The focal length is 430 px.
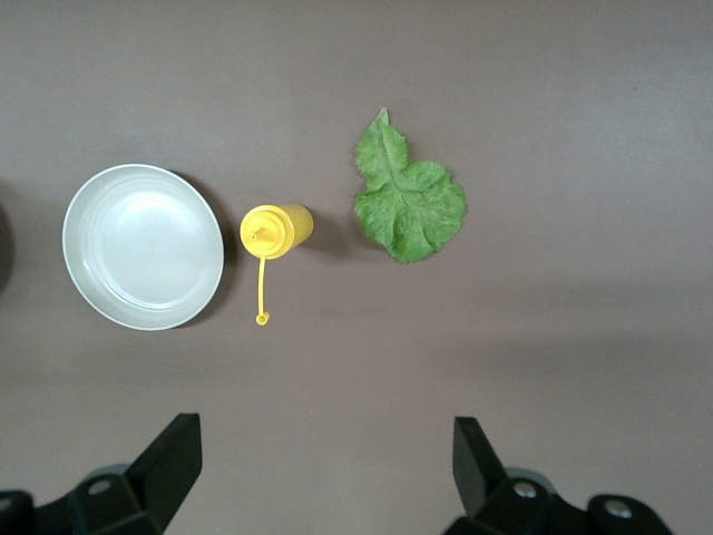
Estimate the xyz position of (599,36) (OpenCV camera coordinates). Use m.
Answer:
(0.256, -0.248, 0.454)

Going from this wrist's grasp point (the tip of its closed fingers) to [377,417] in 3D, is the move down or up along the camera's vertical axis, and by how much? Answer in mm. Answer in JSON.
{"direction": "down", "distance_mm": 129}

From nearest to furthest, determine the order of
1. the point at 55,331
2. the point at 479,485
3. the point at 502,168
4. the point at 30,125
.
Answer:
the point at 479,485 → the point at 502,168 → the point at 30,125 → the point at 55,331

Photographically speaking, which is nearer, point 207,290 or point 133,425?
point 207,290

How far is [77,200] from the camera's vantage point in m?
0.501

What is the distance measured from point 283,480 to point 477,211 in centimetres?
43.1

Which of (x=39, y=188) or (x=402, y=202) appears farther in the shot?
(x=39, y=188)

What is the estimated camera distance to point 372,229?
0.482 m

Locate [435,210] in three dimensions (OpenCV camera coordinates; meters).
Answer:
(0.086, -0.067, 0.489)

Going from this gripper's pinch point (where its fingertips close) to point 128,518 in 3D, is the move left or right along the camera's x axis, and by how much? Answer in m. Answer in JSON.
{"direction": "left", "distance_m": 0.039}

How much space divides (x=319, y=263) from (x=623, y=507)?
17.44 inches

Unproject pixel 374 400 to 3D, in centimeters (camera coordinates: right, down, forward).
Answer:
(2.0, 16.6, 54.6)

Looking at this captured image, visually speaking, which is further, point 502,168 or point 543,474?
point 543,474

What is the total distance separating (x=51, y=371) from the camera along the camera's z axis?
1.878 ft

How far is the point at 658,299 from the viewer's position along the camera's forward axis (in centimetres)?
49.7

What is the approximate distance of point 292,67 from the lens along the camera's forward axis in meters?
0.482

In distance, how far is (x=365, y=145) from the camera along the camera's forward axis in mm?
485

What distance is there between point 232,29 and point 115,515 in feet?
1.676

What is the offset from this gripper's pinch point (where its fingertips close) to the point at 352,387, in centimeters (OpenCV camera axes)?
(0.2, 8.9, 38.1)

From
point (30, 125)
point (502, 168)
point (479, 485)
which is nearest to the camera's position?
point (479, 485)

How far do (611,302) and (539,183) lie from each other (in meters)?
0.165

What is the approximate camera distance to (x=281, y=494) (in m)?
0.579

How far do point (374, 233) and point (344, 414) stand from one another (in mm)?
239

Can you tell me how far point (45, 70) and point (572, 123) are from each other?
61.0cm

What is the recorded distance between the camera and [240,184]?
0.510 metres

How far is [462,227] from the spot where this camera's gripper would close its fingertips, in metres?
0.377

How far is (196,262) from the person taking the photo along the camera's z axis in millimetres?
523
